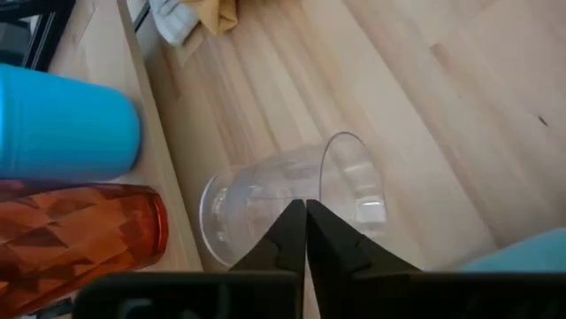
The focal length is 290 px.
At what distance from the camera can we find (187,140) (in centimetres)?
28.7

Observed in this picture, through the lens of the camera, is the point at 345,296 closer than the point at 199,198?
Yes

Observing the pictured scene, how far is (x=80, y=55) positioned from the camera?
34.6 cm

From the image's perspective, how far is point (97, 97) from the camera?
0.742 ft

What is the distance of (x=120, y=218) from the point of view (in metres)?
0.199

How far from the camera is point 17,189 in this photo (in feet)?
0.546

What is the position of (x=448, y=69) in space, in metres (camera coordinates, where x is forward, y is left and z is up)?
(0.153, -0.090, 0.049)

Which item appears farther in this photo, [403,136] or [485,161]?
[403,136]

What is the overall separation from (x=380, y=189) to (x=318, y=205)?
0.085 m

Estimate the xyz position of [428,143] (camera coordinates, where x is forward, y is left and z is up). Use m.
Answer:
(0.158, -0.081, 0.010)

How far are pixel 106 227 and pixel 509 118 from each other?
9.43 inches

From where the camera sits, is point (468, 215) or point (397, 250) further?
point (397, 250)

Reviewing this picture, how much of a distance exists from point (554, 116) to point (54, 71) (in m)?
0.720

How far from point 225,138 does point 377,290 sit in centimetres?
22.1

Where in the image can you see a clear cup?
(274,183)

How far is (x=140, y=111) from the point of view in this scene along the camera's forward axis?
10.04 inches

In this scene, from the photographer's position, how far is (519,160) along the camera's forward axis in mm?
134

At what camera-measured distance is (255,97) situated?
0.235m
